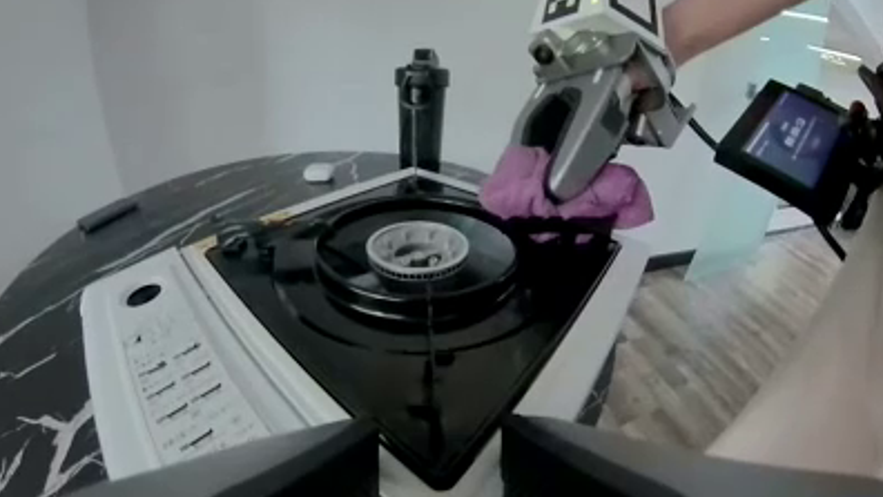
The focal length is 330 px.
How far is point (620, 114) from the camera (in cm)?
21.1
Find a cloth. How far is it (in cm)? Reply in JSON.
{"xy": [516, 192], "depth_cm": 22.9}
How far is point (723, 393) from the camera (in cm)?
111.0
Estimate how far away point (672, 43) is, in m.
0.226
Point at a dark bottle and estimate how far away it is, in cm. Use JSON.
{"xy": [420, 81], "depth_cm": 48.1}
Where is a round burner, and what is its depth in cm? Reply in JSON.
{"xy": [411, 252], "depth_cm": 22.9}
